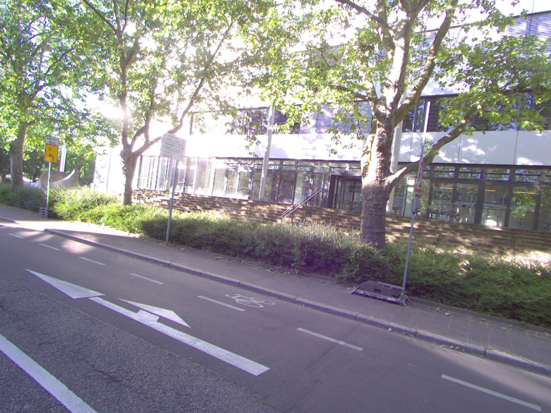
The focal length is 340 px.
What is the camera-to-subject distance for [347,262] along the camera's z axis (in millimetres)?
8317

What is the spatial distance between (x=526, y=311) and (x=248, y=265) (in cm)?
635

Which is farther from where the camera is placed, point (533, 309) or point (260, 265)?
point (260, 265)

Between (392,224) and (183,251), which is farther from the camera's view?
(392,224)

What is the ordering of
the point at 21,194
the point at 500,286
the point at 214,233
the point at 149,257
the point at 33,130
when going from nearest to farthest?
the point at 500,286
the point at 149,257
the point at 214,233
the point at 21,194
the point at 33,130

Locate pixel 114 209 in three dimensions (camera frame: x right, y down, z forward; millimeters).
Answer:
(-6476, 114, 13552)

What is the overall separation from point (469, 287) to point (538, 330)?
1.36 meters

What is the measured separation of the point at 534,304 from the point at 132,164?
13.9 meters

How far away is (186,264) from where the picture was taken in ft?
28.7

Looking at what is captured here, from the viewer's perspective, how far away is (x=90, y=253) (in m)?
8.92

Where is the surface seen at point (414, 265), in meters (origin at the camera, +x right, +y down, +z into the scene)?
(3.27, 1.33, 8.02)

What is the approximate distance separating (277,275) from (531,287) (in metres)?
5.59

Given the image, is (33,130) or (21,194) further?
(33,130)

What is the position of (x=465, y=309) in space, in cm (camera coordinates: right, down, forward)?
(389, 204, 699)

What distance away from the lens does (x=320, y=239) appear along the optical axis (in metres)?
8.95

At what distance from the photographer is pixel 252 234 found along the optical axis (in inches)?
400

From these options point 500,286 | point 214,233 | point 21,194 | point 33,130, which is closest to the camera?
point 500,286

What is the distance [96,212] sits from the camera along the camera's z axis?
45.0 ft

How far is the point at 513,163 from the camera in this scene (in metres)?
17.5

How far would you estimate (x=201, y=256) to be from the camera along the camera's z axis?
10009mm

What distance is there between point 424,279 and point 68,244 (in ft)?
31.4

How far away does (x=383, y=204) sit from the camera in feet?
28.4

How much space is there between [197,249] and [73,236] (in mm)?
4129
